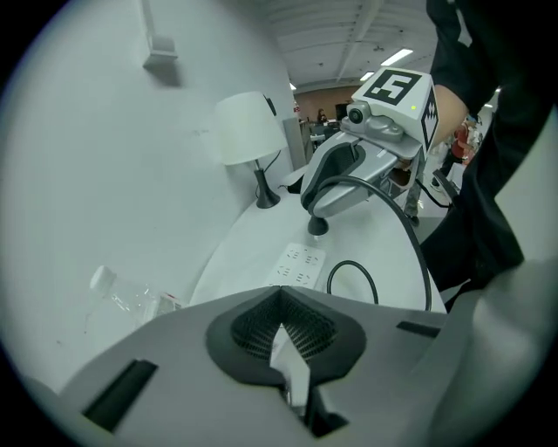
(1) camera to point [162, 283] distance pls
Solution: 8.6 inches
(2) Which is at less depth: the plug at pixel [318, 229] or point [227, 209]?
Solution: the plug at pixel [318, 229]
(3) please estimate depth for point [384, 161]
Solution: 3.8 inches
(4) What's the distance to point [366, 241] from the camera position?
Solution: 11.1 inches
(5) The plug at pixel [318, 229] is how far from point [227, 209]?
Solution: 13.8 inches
